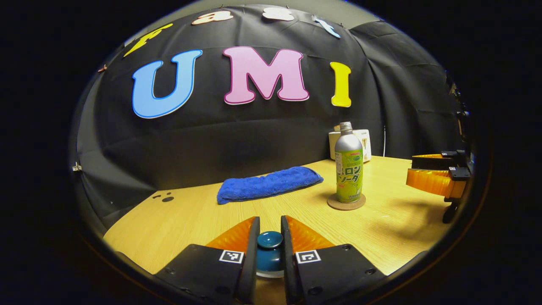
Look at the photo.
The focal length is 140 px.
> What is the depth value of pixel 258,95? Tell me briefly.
Its depth is about 0.477 m.
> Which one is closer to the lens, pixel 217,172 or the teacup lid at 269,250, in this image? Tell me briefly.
Looks like the teacup lid at 269,250.
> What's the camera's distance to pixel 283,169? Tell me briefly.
Maybe 0.604 m.
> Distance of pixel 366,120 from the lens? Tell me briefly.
0.637 m.
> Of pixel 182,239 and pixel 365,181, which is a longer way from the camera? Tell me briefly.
Pixel 365,181 sits farther back.
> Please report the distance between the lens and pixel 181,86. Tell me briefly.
0.364 m from the camera.
